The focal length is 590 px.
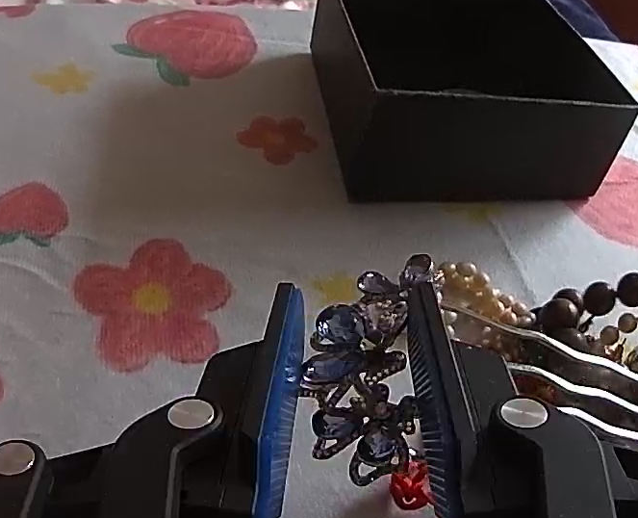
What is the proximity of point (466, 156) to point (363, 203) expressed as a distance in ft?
0.15

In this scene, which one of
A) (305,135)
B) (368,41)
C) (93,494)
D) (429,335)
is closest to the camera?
(93,494)

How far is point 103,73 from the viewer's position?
0.931 ft

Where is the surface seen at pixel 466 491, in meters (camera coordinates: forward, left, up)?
(0.073, -0.019, -0.032)

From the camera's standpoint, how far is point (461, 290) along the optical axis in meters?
0.21

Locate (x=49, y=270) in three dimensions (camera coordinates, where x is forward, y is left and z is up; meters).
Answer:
(0.201, 0.098, -0.007)

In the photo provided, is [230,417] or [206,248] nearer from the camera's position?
[230,417]

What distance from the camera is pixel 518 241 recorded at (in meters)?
0.24

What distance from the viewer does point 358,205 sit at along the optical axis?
0.807 feet

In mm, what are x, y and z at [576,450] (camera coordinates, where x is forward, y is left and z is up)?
(73, -34, -27)

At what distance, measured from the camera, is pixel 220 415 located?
0.08 metres

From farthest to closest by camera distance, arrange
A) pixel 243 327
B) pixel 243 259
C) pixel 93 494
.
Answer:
1. pixel 243 259
2. pixel 243 327
3. pixel 93 494

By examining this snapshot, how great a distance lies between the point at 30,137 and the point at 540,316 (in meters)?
0.23

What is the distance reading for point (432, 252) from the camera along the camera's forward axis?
234 millimetres

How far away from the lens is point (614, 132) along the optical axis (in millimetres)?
236

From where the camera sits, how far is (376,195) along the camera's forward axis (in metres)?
0.24

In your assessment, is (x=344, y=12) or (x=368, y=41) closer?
(x=344, y=12)

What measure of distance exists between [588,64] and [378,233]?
0.14 metres

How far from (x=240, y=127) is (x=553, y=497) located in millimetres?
232

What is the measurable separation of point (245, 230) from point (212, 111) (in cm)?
7.9

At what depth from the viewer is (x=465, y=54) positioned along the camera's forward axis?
0.32 m

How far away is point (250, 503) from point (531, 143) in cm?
20.3

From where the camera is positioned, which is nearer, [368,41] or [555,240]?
[555,240]
